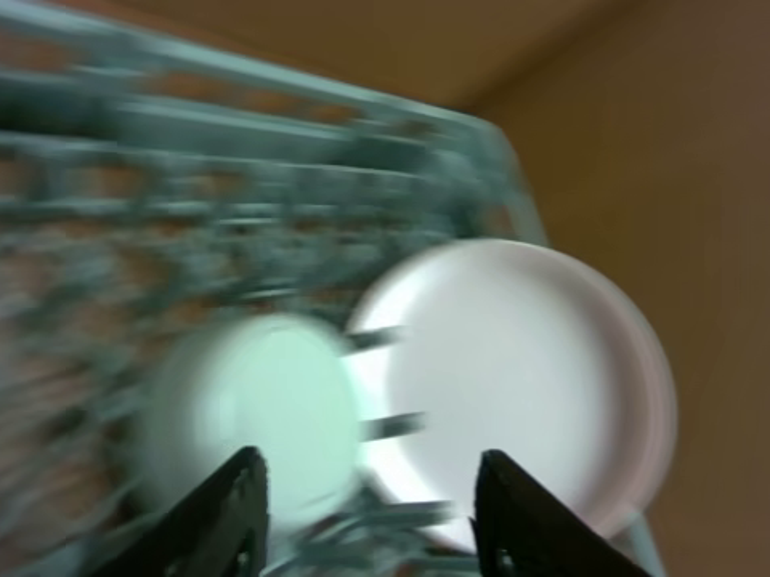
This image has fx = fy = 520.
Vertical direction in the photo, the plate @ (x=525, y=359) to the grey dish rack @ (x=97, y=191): up.
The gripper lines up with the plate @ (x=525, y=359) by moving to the right.
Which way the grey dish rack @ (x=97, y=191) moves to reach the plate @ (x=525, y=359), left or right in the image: right.
